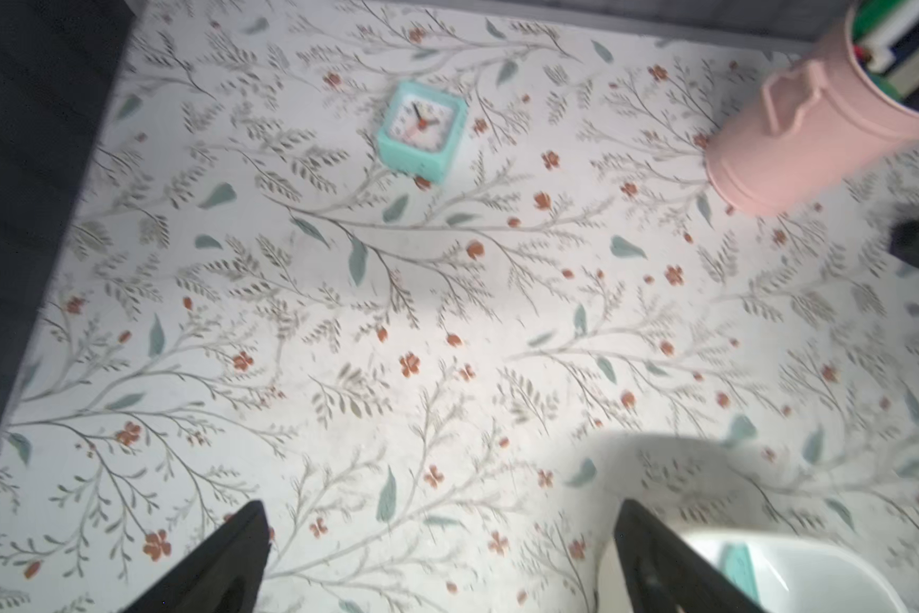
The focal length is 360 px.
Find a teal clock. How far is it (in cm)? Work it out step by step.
Position in the image: (424, 122)
Opposite edges: (384, 119), (457, 144)
Size in pixels = √((457 − 384)² + (144 − 119)²) = 77 px
Physical size ≈ 6.4 cm
Depth = focal length × physical size ÷ size in pixels = 360 × 6.4 ÷ 77 = 29.9 cm
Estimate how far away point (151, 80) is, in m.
0.321
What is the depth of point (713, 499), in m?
0.267
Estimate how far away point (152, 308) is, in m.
0.278
